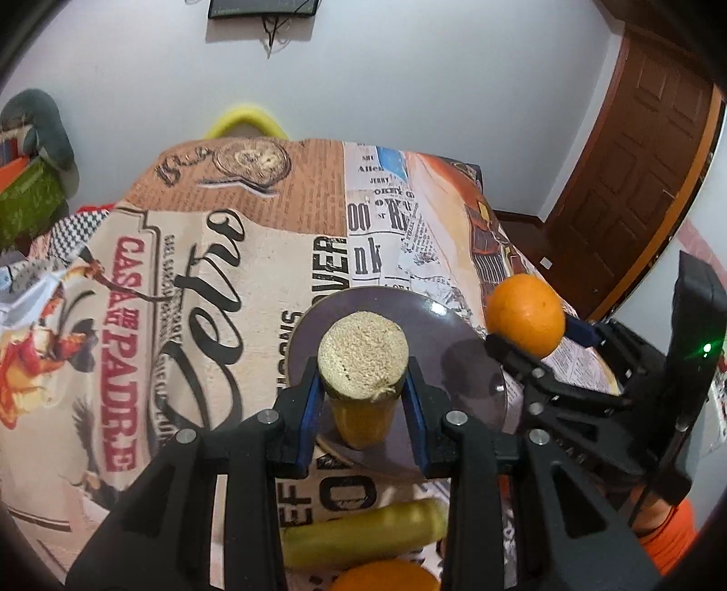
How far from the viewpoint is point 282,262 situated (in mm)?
302

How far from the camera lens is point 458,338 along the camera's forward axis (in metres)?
0.267

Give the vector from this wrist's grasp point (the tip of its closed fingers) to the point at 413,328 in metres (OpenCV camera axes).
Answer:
(0.048, -0.001, 0.137)

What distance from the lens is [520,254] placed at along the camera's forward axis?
0.416 meters

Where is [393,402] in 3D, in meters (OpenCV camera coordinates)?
(0.012, 0.045, 0.108)

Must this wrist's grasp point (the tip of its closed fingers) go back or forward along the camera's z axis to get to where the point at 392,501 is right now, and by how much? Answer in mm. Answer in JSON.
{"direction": "forward", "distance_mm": 29}

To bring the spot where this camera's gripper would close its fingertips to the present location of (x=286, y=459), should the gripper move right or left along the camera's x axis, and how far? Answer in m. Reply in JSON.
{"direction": "left", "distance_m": 0.021}

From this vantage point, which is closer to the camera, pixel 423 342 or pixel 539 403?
pixel 539 403

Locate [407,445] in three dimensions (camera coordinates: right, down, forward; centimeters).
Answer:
(3.1, 11.0, 18.0)

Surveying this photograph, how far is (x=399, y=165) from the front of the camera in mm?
457

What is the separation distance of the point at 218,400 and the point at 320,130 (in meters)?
1.177

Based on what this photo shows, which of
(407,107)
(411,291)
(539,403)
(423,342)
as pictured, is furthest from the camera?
(407,107)

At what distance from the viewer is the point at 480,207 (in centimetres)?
47.0

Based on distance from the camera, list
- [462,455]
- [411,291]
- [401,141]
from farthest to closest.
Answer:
[401,141]
[411,291]
[462,455]

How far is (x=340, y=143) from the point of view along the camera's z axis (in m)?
0.487

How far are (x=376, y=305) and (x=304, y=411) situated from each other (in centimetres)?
19.4

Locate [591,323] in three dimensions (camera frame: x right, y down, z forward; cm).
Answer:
(17.1, 2.3, 15.9)

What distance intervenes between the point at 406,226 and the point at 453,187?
15.1cm

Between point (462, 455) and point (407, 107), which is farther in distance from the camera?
point (407, 107)

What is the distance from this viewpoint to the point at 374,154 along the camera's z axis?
18.52 inches

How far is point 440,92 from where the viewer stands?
1.024m

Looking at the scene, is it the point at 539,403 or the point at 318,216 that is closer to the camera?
the point at 539,403

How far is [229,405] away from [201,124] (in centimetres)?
116.3

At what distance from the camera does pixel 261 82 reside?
80.9 centimetres

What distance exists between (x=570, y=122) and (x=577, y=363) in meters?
1.956

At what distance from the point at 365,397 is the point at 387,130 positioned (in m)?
1.312

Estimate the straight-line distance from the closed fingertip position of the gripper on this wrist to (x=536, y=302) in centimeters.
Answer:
11.9
